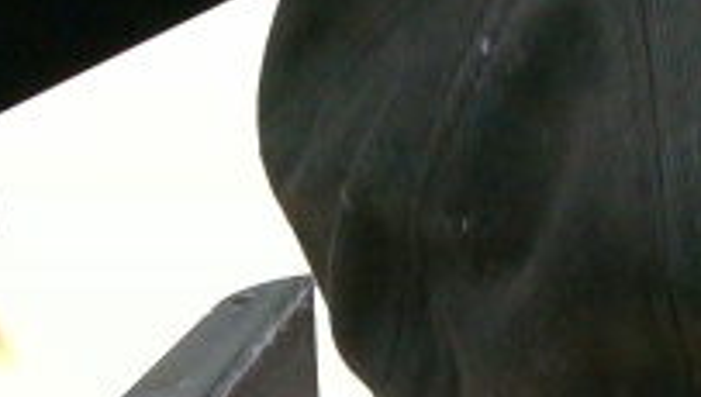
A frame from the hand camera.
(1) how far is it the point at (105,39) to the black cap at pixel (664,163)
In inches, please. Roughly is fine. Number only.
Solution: 45
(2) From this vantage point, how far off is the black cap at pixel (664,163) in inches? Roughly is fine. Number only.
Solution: 5
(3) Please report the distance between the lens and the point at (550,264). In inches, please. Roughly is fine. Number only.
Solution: 6
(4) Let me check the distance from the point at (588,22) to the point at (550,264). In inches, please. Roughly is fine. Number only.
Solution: 2
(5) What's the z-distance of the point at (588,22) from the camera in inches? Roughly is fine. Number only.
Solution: 5
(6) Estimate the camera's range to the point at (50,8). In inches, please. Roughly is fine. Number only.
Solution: 44
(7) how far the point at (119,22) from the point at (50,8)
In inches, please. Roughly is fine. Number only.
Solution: 4
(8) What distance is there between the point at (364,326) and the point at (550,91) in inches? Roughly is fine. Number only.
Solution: 3
